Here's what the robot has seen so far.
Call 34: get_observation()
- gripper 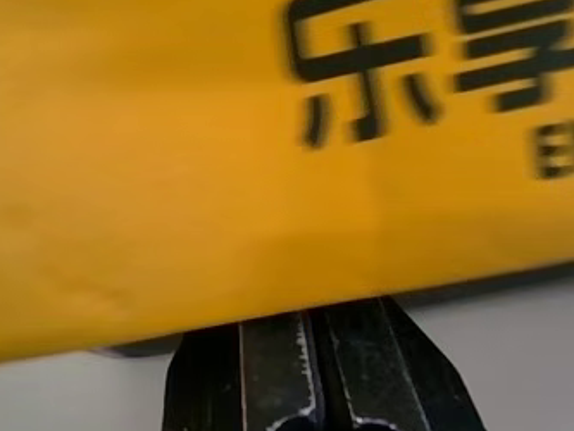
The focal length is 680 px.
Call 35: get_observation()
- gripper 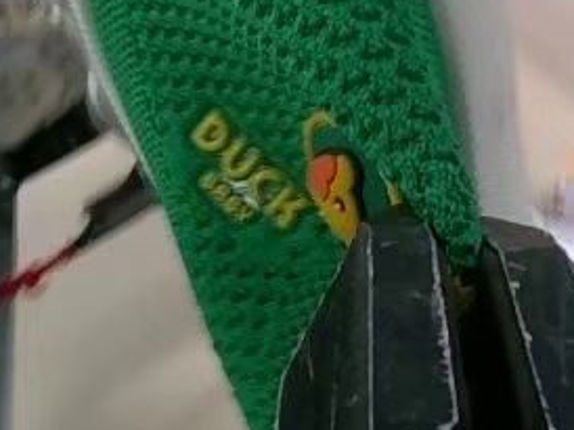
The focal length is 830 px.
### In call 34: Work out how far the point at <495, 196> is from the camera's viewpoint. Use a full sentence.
The estimated depth of the point at <495, 196> from the camera is 6.6 centimeters.

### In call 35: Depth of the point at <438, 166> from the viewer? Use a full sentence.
The distance from the camera to the point at <438, 166> is 9.4 centimeters.

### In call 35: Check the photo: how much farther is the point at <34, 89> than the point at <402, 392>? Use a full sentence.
Seen from the camera, the point at <34, 89> lies further off than the point at <402, 392> by about 32.5 centimeters.

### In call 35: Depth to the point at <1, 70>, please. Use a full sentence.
The point at <1, 70> sits 37.4 centimeters from the camera.

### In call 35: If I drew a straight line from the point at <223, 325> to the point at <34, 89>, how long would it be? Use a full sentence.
The point at <223, 325> and the point at <34, 89> sit about 26.6 centimeters from each other.

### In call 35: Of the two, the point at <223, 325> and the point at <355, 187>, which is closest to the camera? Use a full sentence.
When the point at <223, 325> and the point at <355, 187> are compared by distance to the camera, the closer is the point at <355, 187>.

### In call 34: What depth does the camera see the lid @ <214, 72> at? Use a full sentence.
The distance between the lens and the lid @ <214, 72> is 6.1 centimeters.

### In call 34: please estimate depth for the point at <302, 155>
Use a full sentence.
The z-distance from the camera to the point at <302, 155> is 6.3 centimeters.

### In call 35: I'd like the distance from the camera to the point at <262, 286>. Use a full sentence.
In camera coordinates, the point at <262, 286> has a depth of 14.4 centimeters.

